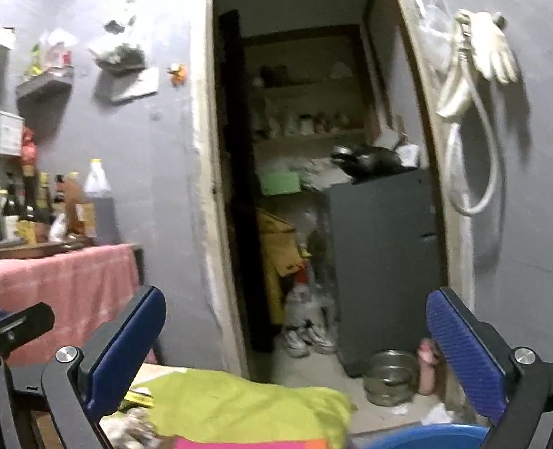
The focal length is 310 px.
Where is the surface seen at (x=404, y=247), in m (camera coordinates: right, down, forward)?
(0.510, 0.099, 1.183)

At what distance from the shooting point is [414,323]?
3.878ft

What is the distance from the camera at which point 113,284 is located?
703 millimetres

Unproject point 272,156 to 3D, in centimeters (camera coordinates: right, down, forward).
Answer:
(-2.6, -46.0, 210.3)

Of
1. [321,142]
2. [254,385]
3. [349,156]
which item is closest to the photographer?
[254,385]

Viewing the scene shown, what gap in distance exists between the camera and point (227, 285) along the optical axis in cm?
90.0

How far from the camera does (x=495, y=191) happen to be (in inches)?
29.29

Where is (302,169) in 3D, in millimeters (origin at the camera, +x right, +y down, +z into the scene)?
(176, -378, 2110)

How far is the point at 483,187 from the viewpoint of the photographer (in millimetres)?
754

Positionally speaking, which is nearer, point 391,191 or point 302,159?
point 391,191

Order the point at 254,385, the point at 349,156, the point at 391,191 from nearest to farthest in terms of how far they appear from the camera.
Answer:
the point at 254,385 < the point at 391,191 < the point at 349,156

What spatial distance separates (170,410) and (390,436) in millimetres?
344

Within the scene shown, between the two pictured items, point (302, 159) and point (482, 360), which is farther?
point (302, 159)

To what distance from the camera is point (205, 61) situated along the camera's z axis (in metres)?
0.860

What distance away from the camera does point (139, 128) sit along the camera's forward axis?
2.875 ft

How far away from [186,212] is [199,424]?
62.1cm

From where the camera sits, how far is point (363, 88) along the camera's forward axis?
6.465ft

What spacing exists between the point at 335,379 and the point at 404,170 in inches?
38.81

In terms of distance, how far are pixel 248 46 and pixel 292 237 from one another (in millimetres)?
1458

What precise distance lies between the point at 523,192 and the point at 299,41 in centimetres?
201.1

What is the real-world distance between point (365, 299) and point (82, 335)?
39.67 inches

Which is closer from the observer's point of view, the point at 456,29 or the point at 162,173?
the point at 456,29

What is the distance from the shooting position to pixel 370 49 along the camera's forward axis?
185.7cm
